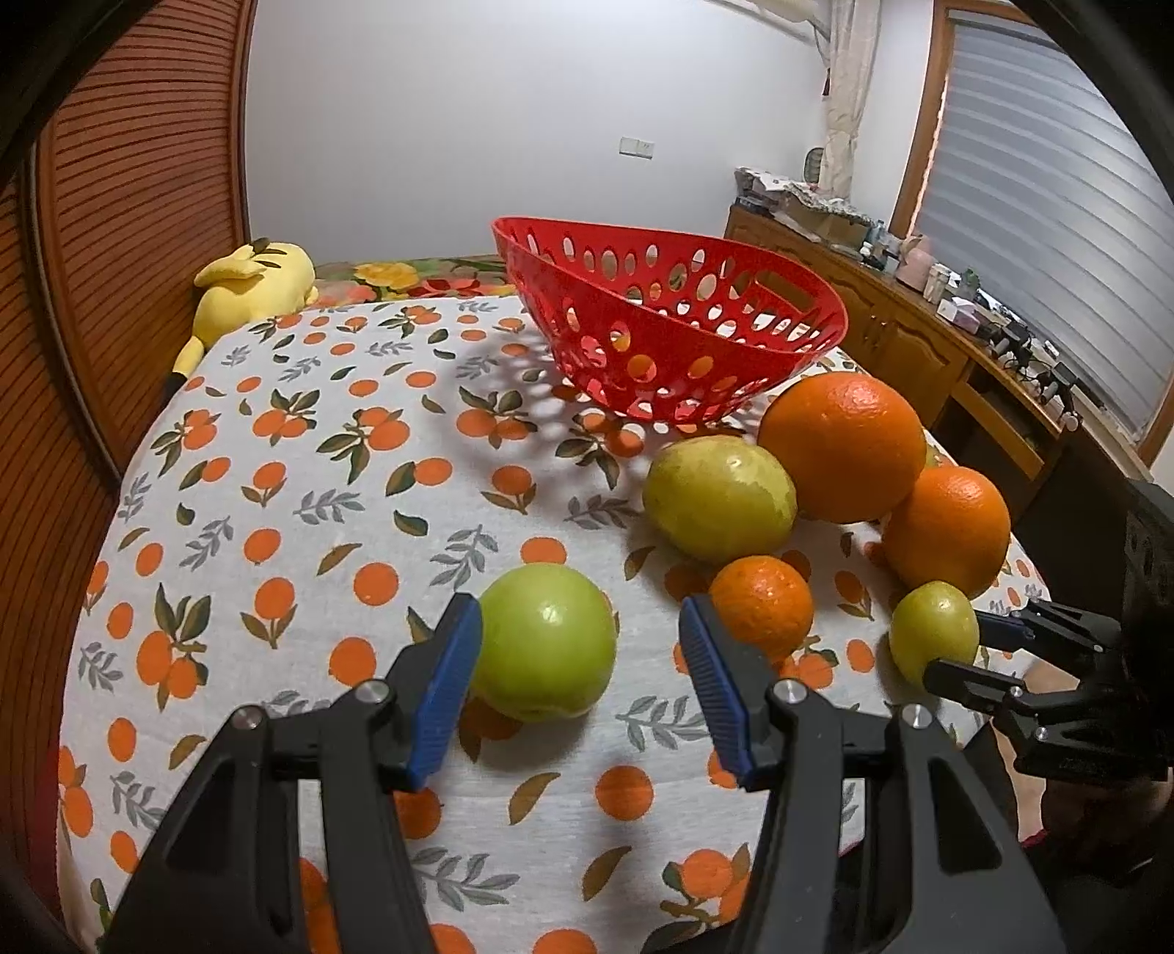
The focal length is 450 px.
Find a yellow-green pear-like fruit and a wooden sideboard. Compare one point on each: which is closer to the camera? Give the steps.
Yellow-green pear-like fruit: at (720, 498), depth ≈ 17.8 cm
Wooden sideboard: at (918, 345), depth ≈ 115.9 cm
Depths: 17.8 < 115.9
Closer to the camera: yellow-green pear-like fruit
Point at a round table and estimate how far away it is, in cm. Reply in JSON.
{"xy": [293, 514], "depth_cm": 19.3}
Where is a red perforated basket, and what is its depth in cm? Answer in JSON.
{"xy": [660, 345], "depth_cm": 20.1}
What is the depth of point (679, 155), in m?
1.77
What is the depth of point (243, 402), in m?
0.25
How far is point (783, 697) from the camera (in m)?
0.07
